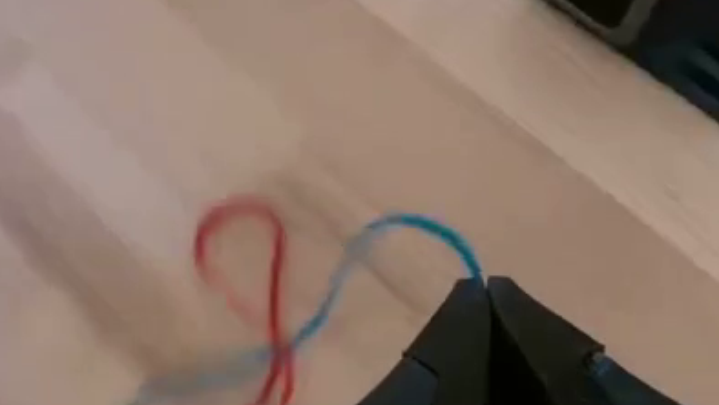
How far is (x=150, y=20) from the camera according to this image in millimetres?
232

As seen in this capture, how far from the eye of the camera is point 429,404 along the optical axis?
0.200ft

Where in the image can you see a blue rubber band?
(433, 223)

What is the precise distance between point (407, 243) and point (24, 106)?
148mm

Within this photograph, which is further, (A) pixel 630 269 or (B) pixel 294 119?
(B) pixel 294 119

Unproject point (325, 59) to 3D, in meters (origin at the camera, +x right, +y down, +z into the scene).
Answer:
(-0.011, -0.051, 0.216)

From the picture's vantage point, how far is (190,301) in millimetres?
196

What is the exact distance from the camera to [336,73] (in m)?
0.213

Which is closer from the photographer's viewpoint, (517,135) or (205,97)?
(517,135)

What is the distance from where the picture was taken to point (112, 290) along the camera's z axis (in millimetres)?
202

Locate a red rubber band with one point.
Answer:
[252, 272]

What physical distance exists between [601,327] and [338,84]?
0.120 m

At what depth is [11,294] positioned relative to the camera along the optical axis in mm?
207

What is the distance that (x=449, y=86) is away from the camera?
8.08 inches

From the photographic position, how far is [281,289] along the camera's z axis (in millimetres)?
193

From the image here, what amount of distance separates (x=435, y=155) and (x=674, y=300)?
3.50 inches

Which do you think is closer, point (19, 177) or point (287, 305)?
point (287, 305)

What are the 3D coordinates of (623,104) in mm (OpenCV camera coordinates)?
(90, -34, 193)

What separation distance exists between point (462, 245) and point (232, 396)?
8.5 centimetres
